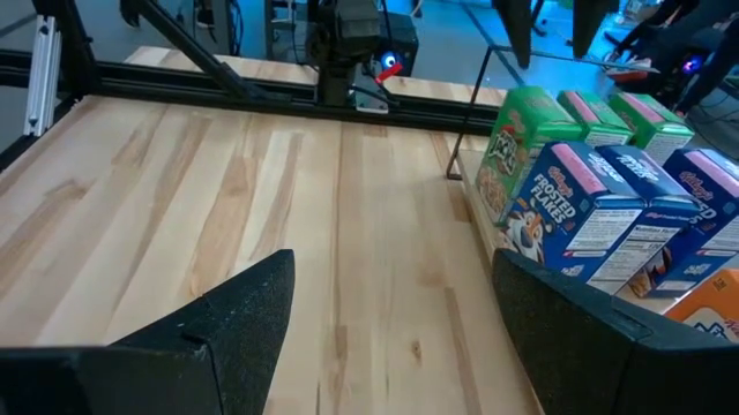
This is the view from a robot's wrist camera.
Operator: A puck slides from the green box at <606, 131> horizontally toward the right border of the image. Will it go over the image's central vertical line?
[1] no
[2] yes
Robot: [1]
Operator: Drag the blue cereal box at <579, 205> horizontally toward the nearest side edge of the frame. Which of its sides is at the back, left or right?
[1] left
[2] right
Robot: [1]
